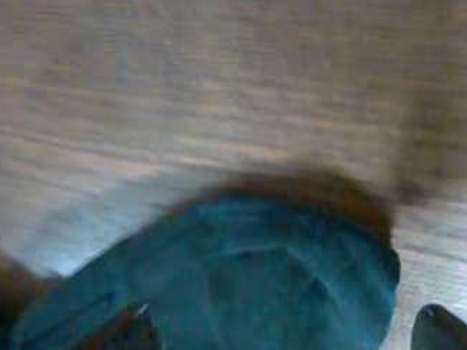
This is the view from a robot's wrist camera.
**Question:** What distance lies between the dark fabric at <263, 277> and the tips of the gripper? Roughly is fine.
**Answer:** 0.04 m.

